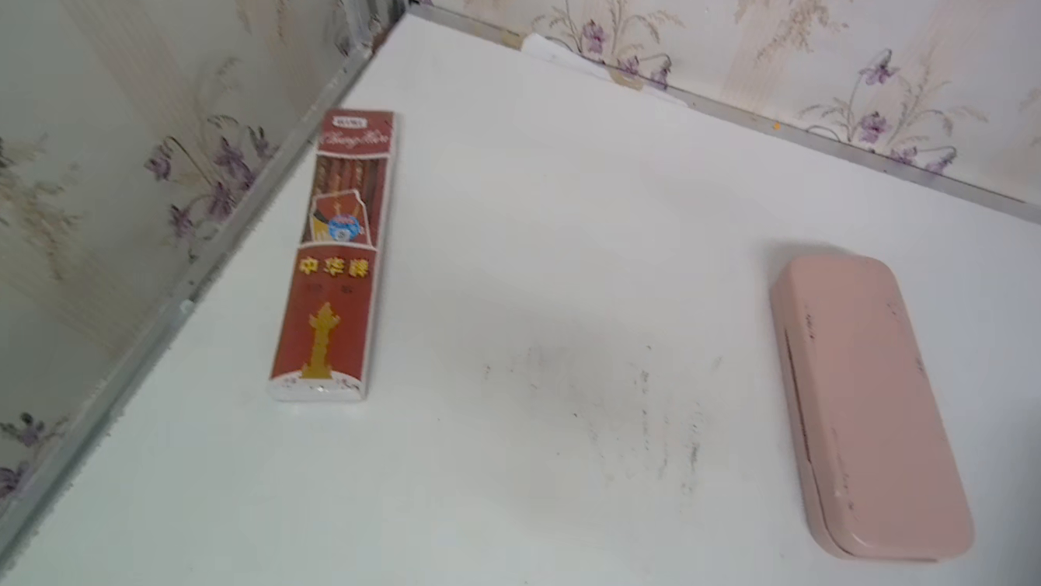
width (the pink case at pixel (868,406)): 0.078 m.
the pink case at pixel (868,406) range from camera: 0.281 m.
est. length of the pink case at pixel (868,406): 0.164 m.
